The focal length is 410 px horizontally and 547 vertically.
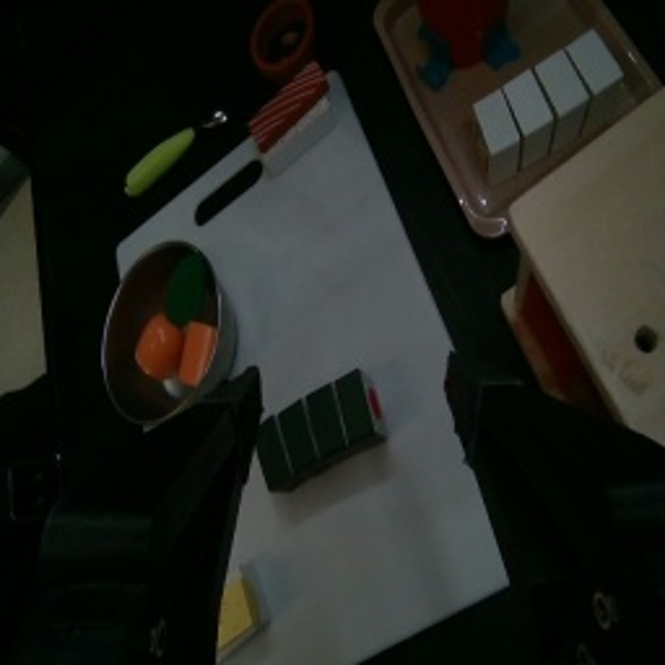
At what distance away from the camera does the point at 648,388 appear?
0.561 feet

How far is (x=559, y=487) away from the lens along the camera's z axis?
85 millimetres

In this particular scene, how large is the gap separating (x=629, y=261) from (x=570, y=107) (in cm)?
12.7

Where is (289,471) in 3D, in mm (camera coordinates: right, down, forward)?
(-31, 73, 282)

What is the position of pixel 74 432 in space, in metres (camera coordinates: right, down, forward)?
(-0.256, 0.075, 0.397)

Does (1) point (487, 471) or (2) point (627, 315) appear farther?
(2) point (627, 315)

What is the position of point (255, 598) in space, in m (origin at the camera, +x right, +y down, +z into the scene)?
(-0.057, 0.146, 0.295)

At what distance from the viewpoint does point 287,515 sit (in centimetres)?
30.7

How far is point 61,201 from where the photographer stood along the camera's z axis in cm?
49.1

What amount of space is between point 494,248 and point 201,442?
0.884 ft

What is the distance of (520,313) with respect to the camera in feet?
0.918

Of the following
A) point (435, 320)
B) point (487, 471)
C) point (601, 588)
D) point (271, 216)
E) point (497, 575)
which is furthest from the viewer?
point (271, 216)

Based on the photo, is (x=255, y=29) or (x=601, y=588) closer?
(x=601, y=588)

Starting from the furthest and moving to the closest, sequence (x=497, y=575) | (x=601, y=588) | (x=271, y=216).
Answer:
1. (x=271, y=216)
2. (x=497, y=575)
3. (x=601, y=588)

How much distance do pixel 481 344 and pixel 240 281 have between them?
21.2 centimetres

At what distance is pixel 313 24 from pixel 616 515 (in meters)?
0.395

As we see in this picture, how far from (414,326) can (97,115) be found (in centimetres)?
45.8

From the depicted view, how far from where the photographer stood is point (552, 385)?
26.6 cm

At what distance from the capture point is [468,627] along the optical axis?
25.5cm

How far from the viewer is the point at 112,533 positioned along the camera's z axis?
0.070 m

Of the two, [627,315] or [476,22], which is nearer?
[627,315]

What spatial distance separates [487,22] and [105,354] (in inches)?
14.48

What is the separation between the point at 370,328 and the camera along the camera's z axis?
32.2cm
